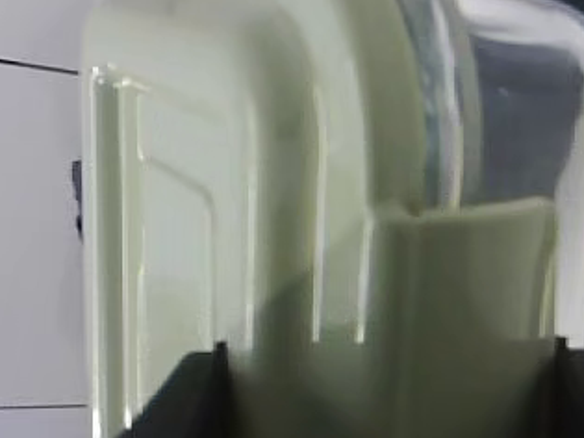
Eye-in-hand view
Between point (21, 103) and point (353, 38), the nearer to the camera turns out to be point (353, 38).
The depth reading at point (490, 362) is 10 cm.
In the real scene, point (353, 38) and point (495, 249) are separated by 3 cm, point to point.
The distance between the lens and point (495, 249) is 10 cm.
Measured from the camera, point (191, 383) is 10 cm away.
